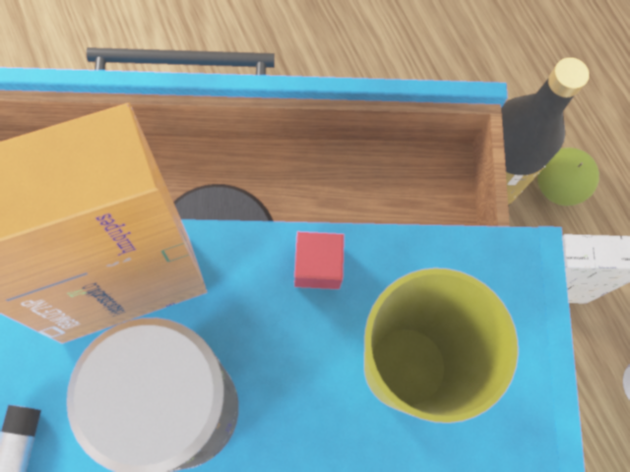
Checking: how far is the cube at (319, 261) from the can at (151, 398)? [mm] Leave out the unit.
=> 148
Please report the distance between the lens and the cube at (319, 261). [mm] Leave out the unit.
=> 418
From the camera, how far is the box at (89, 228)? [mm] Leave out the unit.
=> 276
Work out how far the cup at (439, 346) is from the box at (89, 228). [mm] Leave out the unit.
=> 232
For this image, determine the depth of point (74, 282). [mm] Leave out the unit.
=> 329
